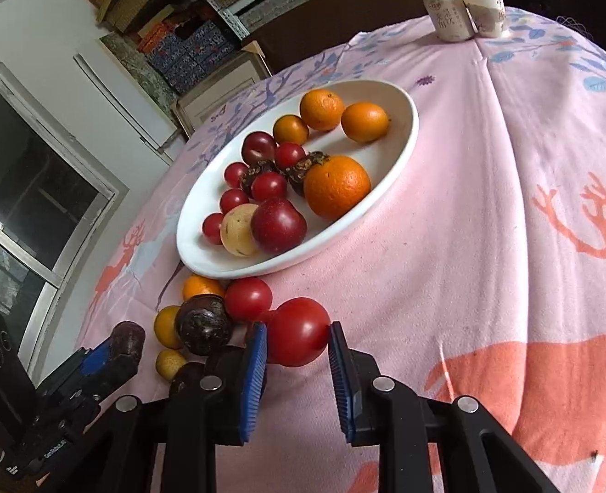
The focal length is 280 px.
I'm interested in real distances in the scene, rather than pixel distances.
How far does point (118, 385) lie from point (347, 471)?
0.505 feet

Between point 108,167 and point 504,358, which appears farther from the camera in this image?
point 108,167

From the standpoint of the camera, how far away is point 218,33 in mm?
1100

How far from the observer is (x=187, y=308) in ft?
0.591

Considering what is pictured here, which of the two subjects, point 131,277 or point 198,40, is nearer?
point 131,277

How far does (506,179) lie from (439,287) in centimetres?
8.9

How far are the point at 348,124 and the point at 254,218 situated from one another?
11.5 cm

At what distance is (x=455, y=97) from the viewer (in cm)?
22.2

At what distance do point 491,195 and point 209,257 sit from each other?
223 mm

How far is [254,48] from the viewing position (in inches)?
40.99

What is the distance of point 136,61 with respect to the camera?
1191mm

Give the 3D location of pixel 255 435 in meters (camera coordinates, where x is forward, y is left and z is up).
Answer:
(0.135, 0.027, -0.108)

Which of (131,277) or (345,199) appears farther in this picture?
(131,277)

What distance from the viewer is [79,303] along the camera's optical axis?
0.949 metres

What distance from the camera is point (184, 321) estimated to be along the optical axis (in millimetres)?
173

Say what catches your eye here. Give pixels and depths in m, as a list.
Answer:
- red tomato (299, 331): 0.119 m
- white oval plate (393, 176): 0.157 m

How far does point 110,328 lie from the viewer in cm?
30.9

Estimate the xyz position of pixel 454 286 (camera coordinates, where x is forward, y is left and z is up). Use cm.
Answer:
(13.1, -7.9, -2.0)
